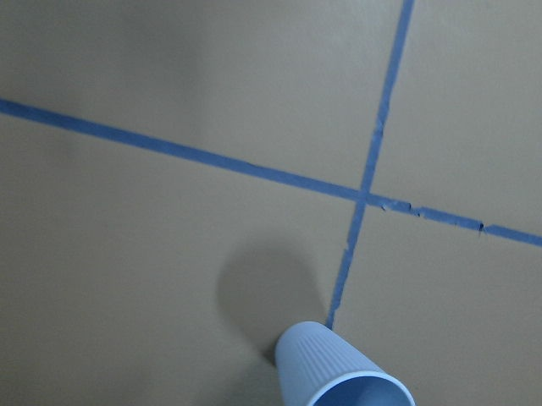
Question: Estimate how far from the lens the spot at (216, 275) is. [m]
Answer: Around 0.319 metres

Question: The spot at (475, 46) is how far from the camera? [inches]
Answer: Around 13.6 inches

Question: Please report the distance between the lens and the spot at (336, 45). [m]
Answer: Around 0.317 metres

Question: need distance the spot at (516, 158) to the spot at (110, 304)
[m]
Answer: Around 0.380 metres

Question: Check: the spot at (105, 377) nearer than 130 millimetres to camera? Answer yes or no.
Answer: No

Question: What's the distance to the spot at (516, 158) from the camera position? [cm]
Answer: Around 37.0 centimetres

